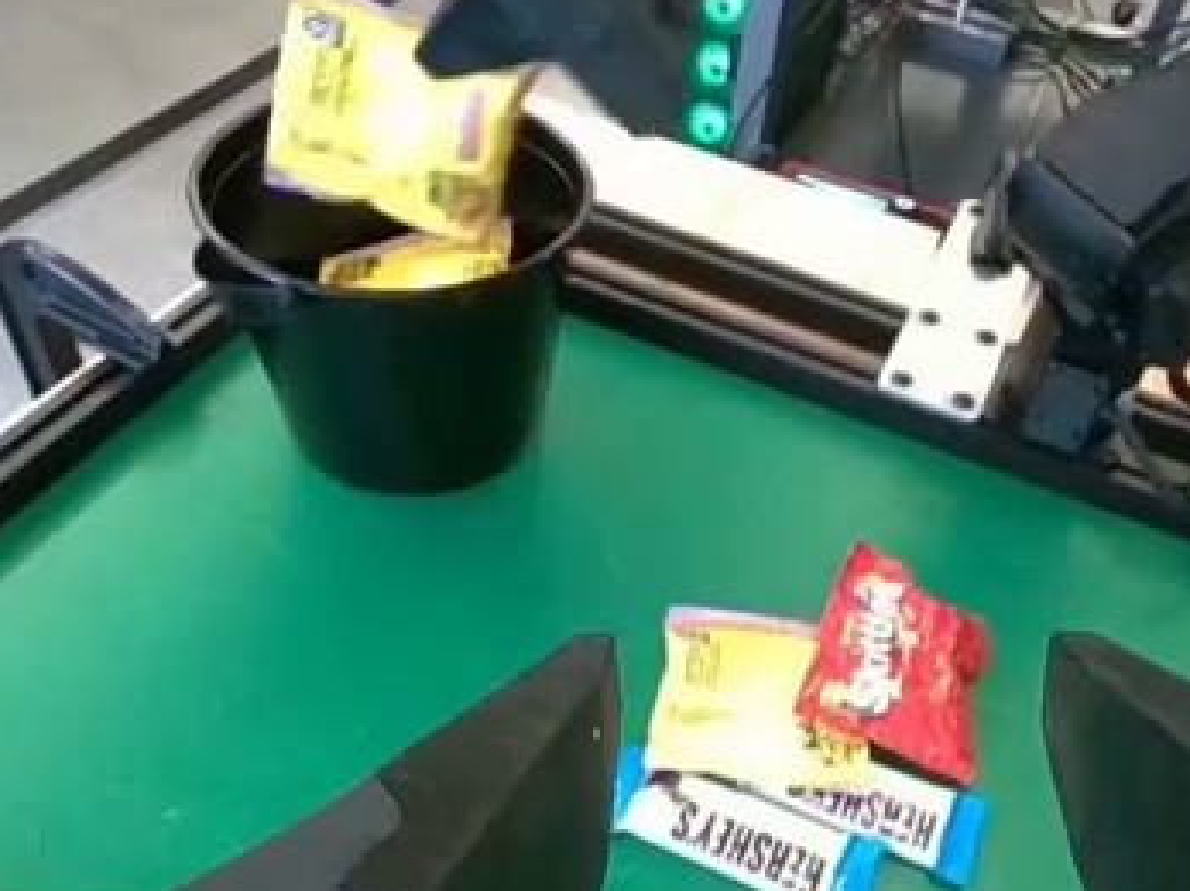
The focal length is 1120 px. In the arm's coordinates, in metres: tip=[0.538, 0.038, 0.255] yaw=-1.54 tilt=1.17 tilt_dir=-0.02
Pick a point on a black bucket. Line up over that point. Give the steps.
Black bucket: at (396, 299)
Going straight down, the gripper lands: below the image
Error right in the image ~ -0.113 m
Error up in the image ~ 0.251 m
Image right, in the arm's axes = (cos(yaw), sin(yaw)) = (cos(-1.54), sin(-1.54)) = (0.031, -1.000)
Image up, in the arm's axes = (-sin(yaw), cos(yaw)) = (1.000, 0.031)
Move = error right * image right + error up * image up = -0.113 * (0.031, -1.000) + 0.251 * (1.000, 0.031) = (0.247, 0.121) m
New position = tip + move = (0.538, 0.038) + (0.247, 0.121) = (0.785, 0.159) m
Distance to move = sqrt(0.247**2 + 0.121**2) = 0.275 m
Lined up before the move (within 0.02 m)? 0.275 >= 0.02, so no
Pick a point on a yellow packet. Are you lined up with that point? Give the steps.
Yellow packet: at (402, 111)
Going straight down, the gripper lands: below the image
Error right in the image ~ -0.114 m
Error up in the image ~ 0.282 m
Image right, in the arm's axes = (cos(yaw), sin(yaw)) = (cos(-1.54), sin(-1.54)) = (0.031, -1.000)
Image up, in the arm's axes = (-sin(yaw), cos(yaw)) = (1.000, 0.031)
Move = error right * image right + error up * image up = -0.114 * (0.031, -1.000) + 0.282 * (1.000, 0.031) = (0.278, 0.123) m
New position = tip + move = (0.538, 0.038) + (0.278, 0.123) = (0.816, 0.161) m
Distance to move = sqrt(0.278**2 + 0.123**2) = 0.304 m
Lined up (within 0.02 m)? 0.304 >= 0.02, so no
